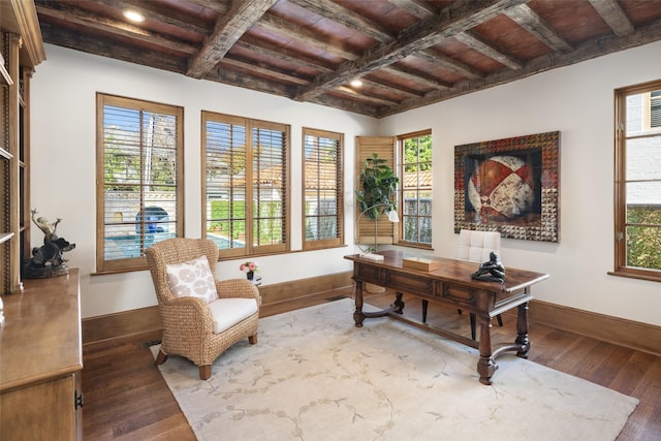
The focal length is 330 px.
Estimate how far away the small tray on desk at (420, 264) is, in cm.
297.7
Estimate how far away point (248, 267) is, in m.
3.812
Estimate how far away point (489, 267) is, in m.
2.533
